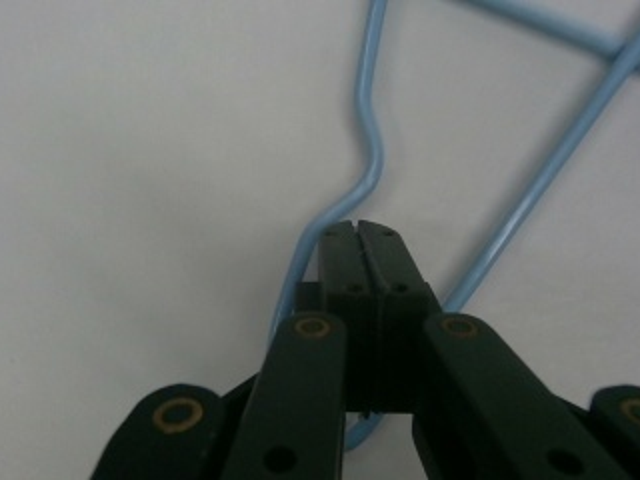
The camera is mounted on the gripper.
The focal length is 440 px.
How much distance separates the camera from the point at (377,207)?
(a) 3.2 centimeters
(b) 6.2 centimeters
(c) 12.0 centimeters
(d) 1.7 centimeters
(c)
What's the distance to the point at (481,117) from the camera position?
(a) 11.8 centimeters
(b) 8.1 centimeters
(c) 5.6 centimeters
(a)
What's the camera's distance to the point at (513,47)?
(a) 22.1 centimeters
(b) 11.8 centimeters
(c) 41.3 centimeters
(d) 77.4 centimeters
(b)
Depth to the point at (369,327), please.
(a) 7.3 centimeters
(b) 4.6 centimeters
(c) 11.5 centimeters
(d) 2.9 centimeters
(a)
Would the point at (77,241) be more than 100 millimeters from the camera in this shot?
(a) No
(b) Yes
(b)
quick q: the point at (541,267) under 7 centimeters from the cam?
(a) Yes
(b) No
(b)
